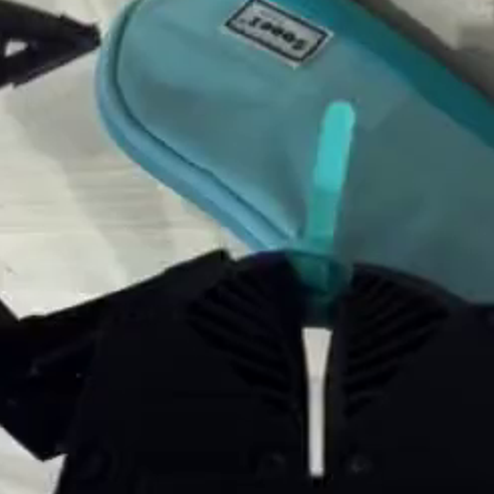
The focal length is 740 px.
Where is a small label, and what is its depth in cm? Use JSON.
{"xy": [286, 35], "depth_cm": 25.6}
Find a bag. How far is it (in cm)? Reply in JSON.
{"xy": [241, 47], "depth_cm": 25.5}
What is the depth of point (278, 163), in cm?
23.7
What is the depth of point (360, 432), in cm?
11.7
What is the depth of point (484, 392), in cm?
12.5
